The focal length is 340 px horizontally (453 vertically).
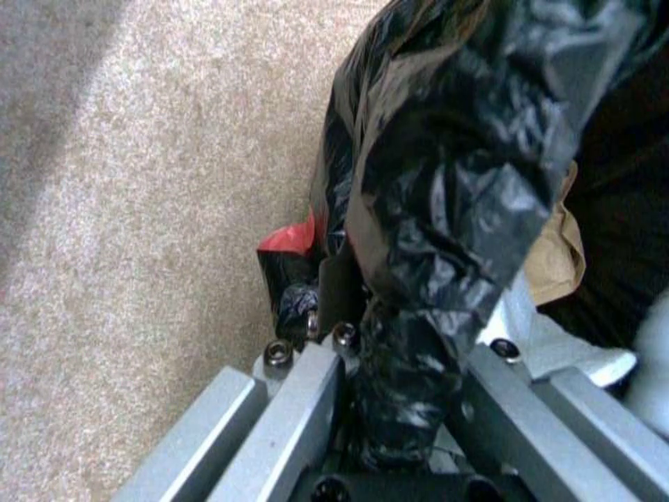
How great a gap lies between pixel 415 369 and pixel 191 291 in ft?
0.898

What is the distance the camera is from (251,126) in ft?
1.159

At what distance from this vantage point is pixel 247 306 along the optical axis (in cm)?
31.1

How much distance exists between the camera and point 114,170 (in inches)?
12.23

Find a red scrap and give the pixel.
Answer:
[289, 241]

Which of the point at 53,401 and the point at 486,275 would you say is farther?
the point at 53,401

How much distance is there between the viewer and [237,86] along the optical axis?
36.2 cm

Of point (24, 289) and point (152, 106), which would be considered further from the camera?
point (152, 106)

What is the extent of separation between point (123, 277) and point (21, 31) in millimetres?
210

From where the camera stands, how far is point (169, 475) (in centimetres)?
6.1

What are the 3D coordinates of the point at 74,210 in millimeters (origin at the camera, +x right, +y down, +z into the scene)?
(-226, -26, 294)

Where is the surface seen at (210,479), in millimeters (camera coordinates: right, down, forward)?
(-24, 34, 66)

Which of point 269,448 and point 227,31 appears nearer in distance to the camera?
point 269,448

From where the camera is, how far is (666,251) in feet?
0.621

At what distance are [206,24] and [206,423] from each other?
1.264 ft

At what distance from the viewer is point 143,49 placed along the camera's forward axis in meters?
0.346

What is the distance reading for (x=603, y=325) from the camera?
218 mm

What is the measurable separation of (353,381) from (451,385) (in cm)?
2.9
